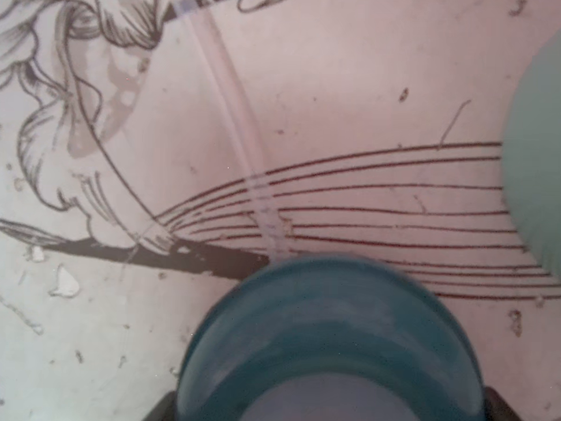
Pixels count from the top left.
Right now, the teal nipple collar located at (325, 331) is 3.6 centimeters from the gripper tips.
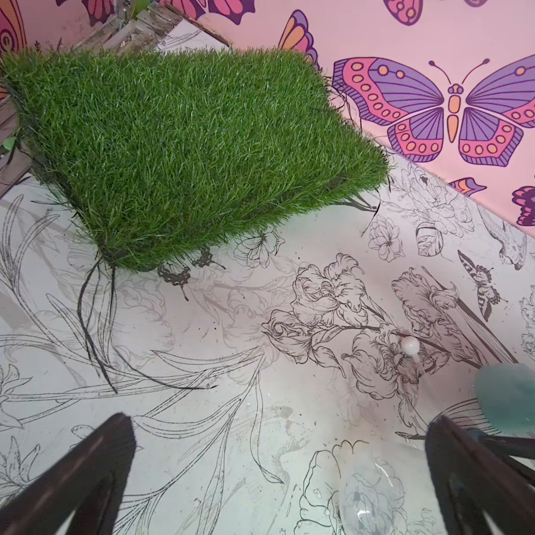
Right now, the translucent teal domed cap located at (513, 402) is 33.7 centimeters from the gripper tips.
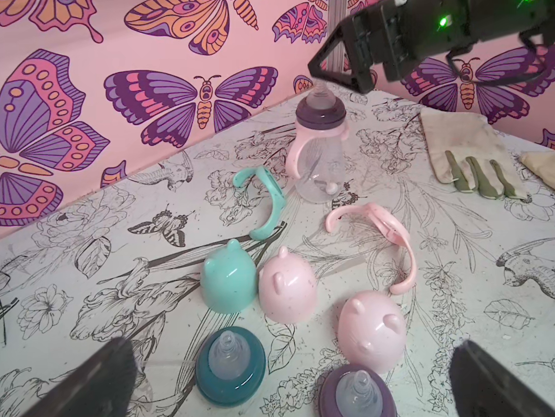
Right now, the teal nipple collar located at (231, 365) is 23.7 centimeters from the gripper tips.
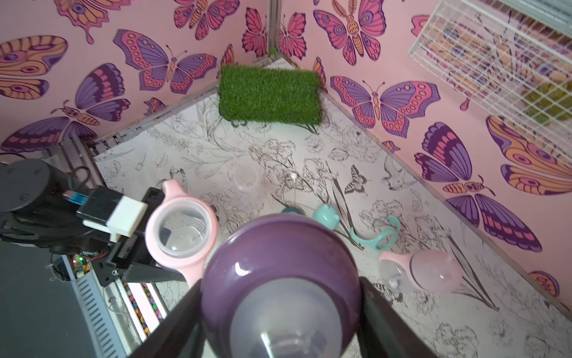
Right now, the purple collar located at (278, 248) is 3.6 centimeters from the gripper tips.
